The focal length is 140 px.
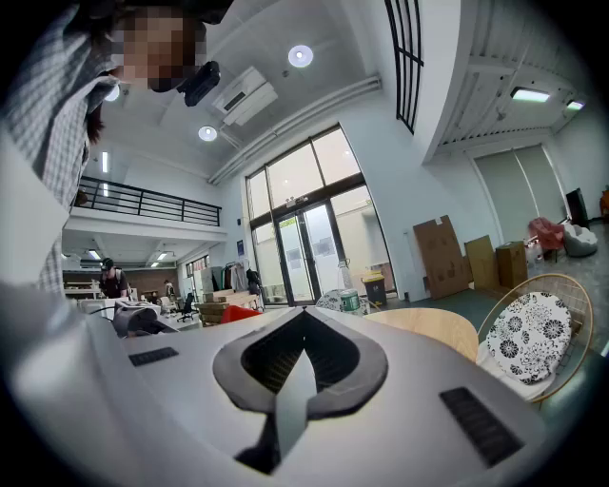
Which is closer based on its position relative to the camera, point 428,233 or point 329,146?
point 428,233

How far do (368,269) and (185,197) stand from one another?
524.1cm

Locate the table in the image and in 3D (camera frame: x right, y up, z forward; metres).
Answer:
[428,323], at (0.454, -0.313, 0.383)

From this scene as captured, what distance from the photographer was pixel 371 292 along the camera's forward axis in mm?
2313

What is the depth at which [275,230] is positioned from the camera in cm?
379.7

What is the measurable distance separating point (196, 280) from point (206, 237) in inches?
73.73

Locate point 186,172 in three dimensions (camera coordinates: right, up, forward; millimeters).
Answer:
(-3719, 2085, 3576)

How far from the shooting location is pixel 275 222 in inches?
150.72

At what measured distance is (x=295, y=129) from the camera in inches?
130.80

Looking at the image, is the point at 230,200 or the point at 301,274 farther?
the point at 230,200

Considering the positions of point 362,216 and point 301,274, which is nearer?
point 362,216

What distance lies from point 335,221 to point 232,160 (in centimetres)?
357.5

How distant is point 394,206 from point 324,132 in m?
2.71

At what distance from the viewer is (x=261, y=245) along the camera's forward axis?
402.8cm

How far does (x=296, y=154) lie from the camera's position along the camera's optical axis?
3.73 meters

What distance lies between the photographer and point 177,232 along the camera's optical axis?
314.3cm

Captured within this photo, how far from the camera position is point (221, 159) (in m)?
4.16

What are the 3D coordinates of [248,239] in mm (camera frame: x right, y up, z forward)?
(-1602, -23, 3988)
